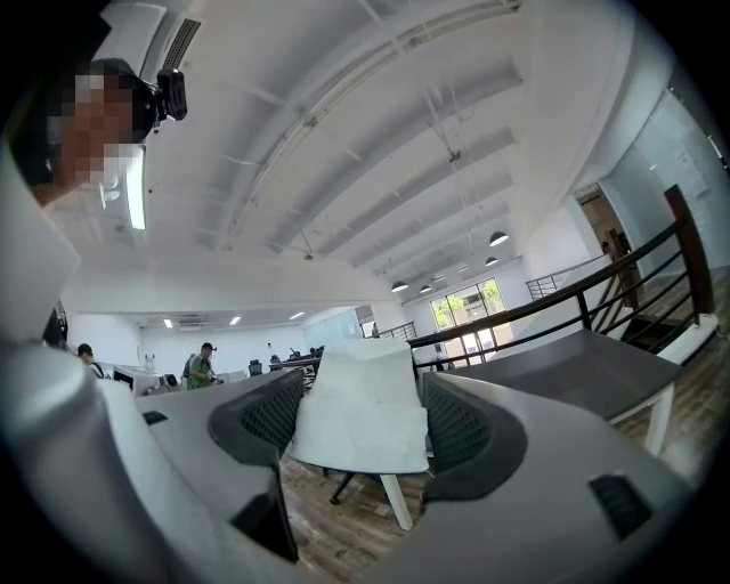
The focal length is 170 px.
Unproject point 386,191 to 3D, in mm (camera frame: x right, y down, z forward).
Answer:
(500, -2340, 3675)

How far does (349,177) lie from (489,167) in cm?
356.1

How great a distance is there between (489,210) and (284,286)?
7.124 metres

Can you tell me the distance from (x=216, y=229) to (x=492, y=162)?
252.13 inches

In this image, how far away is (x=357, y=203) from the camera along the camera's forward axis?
387.7 cm

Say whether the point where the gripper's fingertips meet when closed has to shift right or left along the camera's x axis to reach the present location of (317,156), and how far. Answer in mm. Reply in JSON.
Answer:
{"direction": "left", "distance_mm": 765}

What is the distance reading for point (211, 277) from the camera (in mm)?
3167

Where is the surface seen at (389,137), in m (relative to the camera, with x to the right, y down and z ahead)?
(0.412, -2.550, 2.283)

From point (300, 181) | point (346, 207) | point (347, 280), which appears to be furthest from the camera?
point (347, 280)

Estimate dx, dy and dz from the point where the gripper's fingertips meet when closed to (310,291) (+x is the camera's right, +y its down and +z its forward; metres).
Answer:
(-1.615, -0.051, 4.963)

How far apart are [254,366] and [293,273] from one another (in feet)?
12.840

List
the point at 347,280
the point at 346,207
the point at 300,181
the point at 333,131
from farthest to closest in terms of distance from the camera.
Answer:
1. the point at 347,280
2. the point at 346,207
3. the point at 300,181
4. the point at 333,131

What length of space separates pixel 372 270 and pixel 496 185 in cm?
539.9

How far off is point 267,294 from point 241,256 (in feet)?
3.970

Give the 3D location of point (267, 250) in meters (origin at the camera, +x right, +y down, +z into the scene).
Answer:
(-2.617, -1.107, 4.233)

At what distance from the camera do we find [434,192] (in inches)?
155.61

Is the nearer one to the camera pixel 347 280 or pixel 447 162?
pixel 447 162

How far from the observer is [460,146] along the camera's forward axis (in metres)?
2.632

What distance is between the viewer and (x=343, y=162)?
2.623 m

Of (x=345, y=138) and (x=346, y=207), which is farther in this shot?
(x=346, y=207)

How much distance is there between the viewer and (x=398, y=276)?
26.486 ft

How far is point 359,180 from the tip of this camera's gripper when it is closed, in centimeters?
352.8

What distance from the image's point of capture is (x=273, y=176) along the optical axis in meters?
2.190

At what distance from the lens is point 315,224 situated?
415.8 centimetres

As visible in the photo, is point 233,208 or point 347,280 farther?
point 347,280

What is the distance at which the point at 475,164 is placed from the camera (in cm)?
310.3
